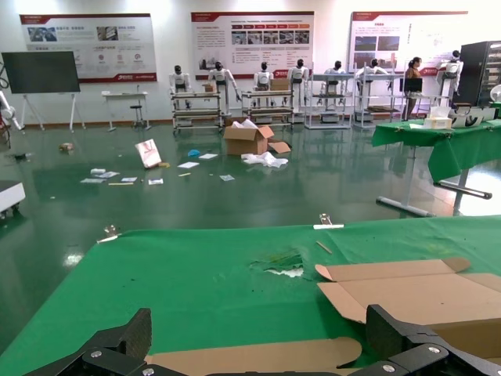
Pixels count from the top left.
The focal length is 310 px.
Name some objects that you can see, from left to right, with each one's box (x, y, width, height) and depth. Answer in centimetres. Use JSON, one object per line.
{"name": "black display screen", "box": [2, 52, 78, 42], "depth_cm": 640.0}
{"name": "black stool", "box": [130, 105, 16, 23], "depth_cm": 743.1}
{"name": "white paper bag", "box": [135, 139, 26, 29], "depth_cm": 398.6}
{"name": "flattened cardboard box", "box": [146, 338, 216, 38], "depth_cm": 39.4}
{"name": "white humanoid robot", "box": [169, 65, 23, 45], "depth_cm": 712.7}
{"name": "white humanoid robot", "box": [208, 61, 33, 56], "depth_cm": 718.0}
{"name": "flattened cardboard box", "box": [224, 126, 50, 29], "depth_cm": 451.4}
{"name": "white plastic bag", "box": [241, 152, 47, 16], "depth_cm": 408.9}
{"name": "white humanoid robot", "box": [253, 62, 22, 45], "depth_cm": 718.5}
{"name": "white humanoid robot", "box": [287, 59, 22, 53], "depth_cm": 711.1}
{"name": "open cardboard box", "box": [316, 258, 185, 106], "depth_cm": 42.2}
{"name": "white humanoid robot", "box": [319, 60, 27, 47], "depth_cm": 716.2}
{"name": "white humanoid robot", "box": [355, 59, 37, 62], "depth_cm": 713.3}
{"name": "white tissue box", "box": [424, 118, 28, 11], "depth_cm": 225.7}
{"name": "white humanoid robot", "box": [436, 50, 27, 52], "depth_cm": 725.1}
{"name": "black server rack", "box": [453, 41, 48, 66], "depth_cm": 725.1}

